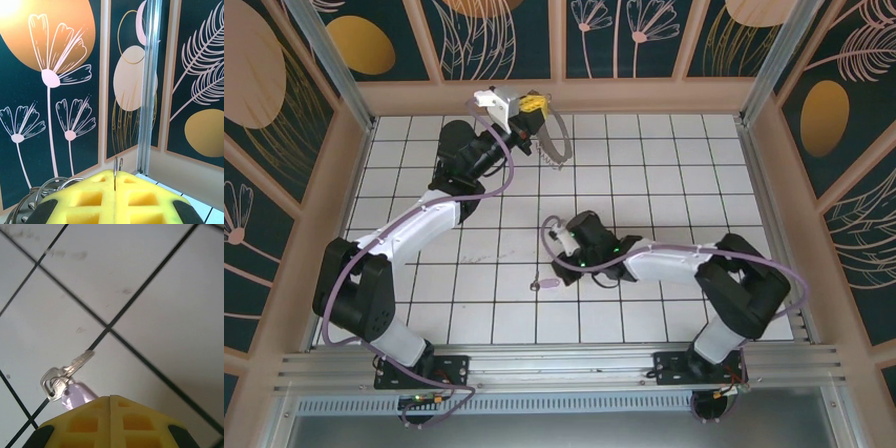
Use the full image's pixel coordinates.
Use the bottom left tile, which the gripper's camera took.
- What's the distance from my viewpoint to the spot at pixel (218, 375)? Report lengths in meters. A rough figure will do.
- About 0.11 meters
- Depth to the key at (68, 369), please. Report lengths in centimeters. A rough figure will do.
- About 15 centimeters
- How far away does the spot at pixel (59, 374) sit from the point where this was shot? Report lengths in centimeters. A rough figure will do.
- About 15 centimeters
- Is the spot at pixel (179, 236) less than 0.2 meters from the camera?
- Yes
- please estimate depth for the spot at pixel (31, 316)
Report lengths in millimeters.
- About 167 millimeters
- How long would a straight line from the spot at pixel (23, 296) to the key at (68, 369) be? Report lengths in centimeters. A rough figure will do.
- About 9 centimeters
